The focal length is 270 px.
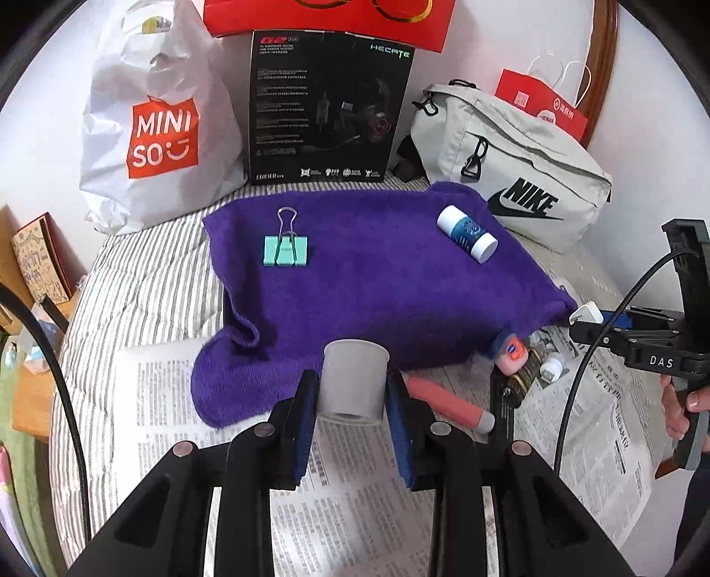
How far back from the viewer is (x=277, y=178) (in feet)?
1.16

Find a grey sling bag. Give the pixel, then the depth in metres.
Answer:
[510, 164], 0.307 metres

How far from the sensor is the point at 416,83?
0.34m

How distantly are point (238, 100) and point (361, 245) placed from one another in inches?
10.22

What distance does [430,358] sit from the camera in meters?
0.21

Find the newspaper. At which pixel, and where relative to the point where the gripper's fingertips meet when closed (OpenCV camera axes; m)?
[355,511], offset (0.003, 0.092, 0.006)

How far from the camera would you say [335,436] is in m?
0.17

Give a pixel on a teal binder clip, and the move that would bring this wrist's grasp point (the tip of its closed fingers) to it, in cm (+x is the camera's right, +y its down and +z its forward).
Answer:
(285,251), offset (-6.2, -8.8, 11.9)

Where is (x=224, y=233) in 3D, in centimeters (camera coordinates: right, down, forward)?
(-11.8, -7.0, 22.9)

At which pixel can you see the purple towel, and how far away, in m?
(376, 275), 0.261 m

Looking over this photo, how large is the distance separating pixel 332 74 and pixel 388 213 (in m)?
0.20

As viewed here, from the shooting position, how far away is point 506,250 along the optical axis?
0.30 metres

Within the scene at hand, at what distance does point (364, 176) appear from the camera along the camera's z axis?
1.284 feet

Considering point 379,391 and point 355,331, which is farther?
point 355,331

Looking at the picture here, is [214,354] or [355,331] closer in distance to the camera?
[214,354]

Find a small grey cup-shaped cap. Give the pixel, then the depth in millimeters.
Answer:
(353,381), 102 millimeters

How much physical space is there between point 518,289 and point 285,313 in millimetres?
265

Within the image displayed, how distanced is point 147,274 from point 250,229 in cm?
12.7

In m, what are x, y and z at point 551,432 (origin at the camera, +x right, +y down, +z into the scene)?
(0.181, 0.112, 0.177)

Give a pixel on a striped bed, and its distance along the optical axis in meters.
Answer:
(155, 275), 0.232 meters

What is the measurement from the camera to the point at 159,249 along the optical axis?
10.06 inches

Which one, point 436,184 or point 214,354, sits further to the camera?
point 436,184

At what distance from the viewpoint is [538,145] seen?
11.52 inches
